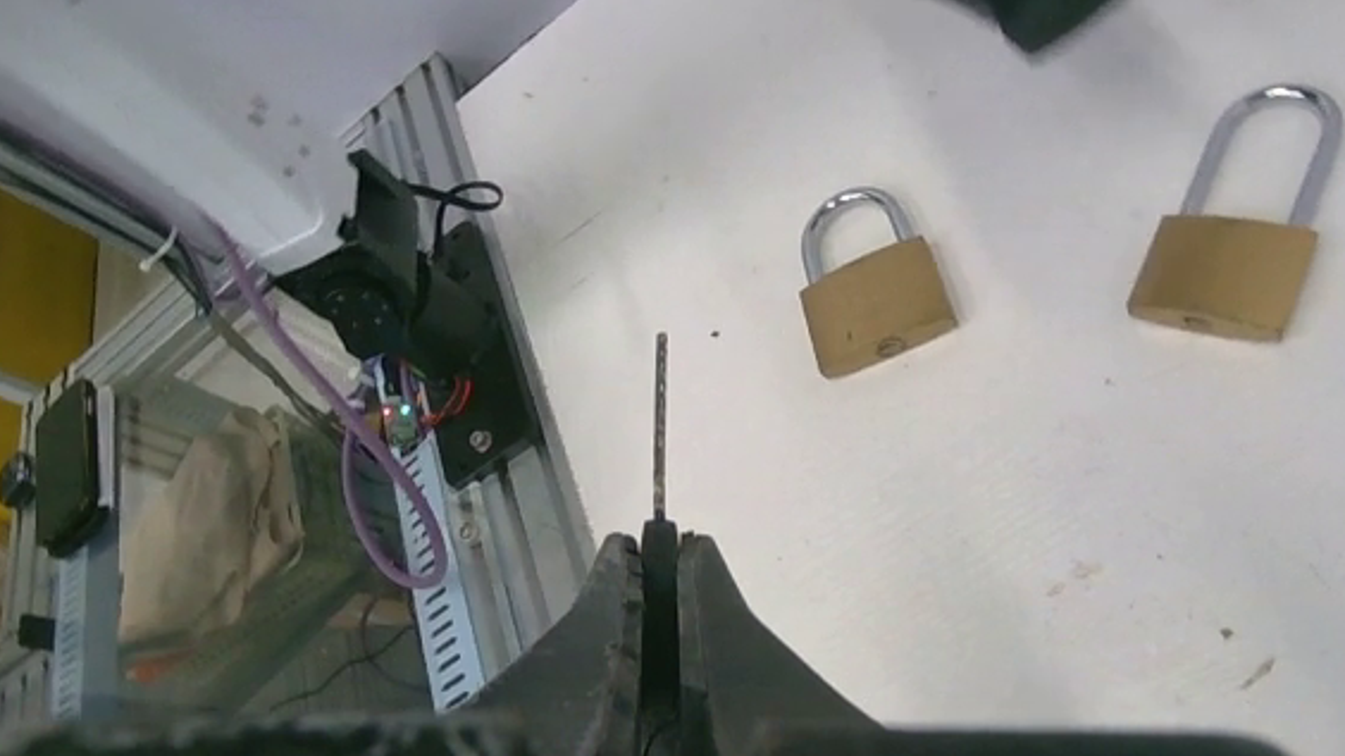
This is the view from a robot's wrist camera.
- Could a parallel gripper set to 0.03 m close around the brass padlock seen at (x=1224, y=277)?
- No.
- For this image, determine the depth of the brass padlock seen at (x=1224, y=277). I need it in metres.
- That's 0.363 m.
